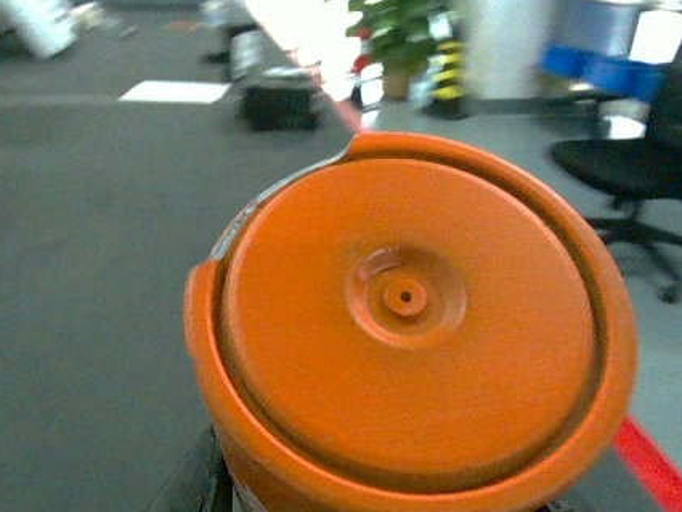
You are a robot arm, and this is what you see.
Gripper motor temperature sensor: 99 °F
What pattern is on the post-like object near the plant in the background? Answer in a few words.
Yellow and black stripes
Please tell me the depth of the orange cap at pixel (410, 361) as seen from the camera. A rough figure will do.
0.07 m.
From the spot at (271, 98), how far is the orange cap at pixel (410, 361)? A rough figure will do.
1.17 m.
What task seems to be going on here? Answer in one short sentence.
The gripper seems to be holding or picking up a round orange object.
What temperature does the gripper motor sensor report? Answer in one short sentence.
The gripper motor sensor reports 99 °F.
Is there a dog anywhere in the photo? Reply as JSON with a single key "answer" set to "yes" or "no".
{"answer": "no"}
